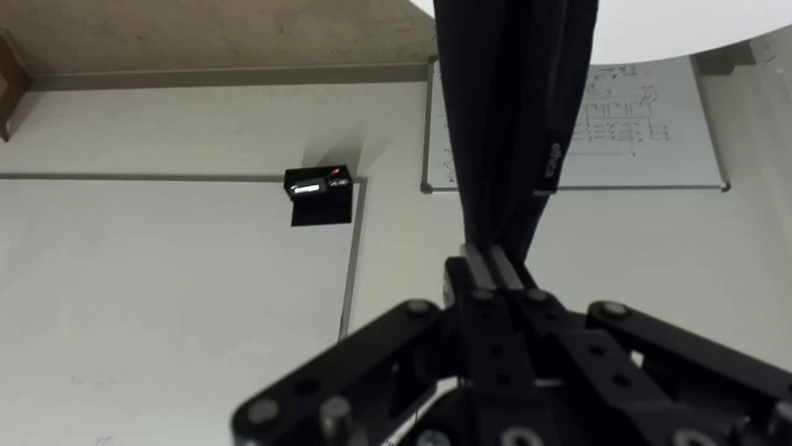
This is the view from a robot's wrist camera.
Direction in the image for moving the whiteboard at (154, 310) to the wall-mounted black holder at (322, 196)? Answer up or down.
up

In the wrist camera image, does the wall-mounted black holder at (322, 196) need to be moved right or left to be at the whiteboard at (154, 310)?
left

For grasp planning: is the width of the wall-mounted black holder at (322, 196) more than 0.09 meters? (yes/no)
yes

